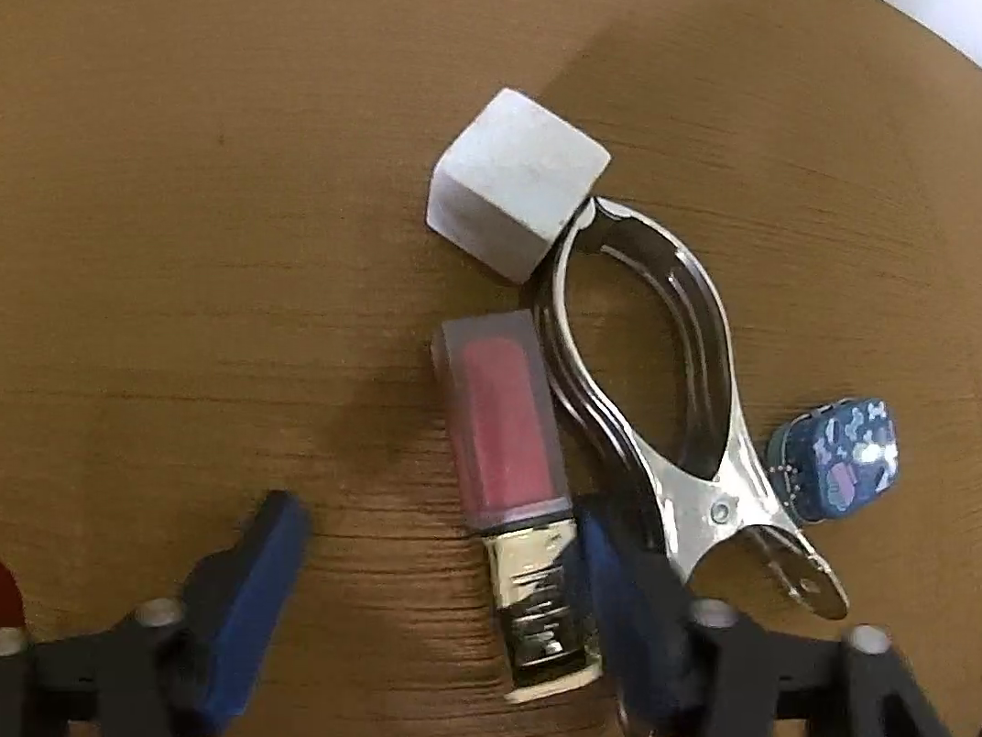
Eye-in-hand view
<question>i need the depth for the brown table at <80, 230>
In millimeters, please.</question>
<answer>130 millimeters</answer>
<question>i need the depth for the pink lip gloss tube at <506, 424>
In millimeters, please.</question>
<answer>113 millimeters</answer>
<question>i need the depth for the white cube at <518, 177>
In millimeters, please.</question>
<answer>124 millimeters</answer>
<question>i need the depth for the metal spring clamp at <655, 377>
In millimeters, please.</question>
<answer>139 millimeters</answer>
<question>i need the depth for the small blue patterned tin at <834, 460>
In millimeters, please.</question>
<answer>121 millimeters</answer>
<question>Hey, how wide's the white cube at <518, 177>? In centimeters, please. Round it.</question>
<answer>3 centimeters</answer>
